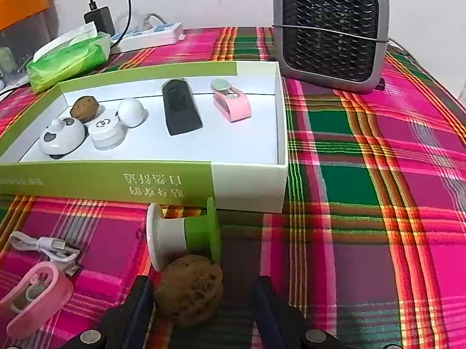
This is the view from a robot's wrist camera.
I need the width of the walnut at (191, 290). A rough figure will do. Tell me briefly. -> It measures about 3 cm.
